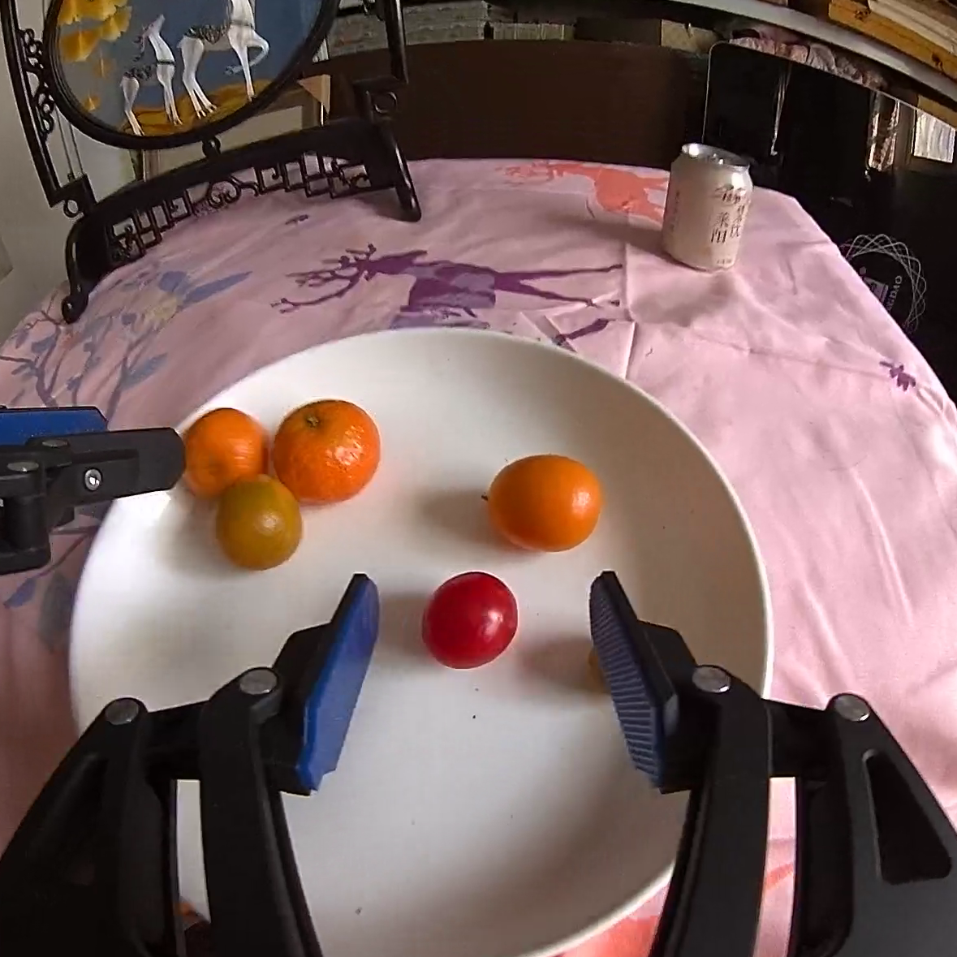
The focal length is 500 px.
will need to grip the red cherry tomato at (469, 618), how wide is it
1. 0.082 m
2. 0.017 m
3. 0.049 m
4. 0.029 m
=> 4.
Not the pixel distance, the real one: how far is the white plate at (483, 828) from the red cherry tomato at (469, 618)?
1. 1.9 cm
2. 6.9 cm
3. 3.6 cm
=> 2.
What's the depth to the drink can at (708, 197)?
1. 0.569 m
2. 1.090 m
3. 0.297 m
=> 3.
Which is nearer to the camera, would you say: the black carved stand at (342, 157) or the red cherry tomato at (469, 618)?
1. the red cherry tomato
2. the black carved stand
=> 1.
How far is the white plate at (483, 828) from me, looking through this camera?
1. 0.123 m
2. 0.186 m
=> 1.
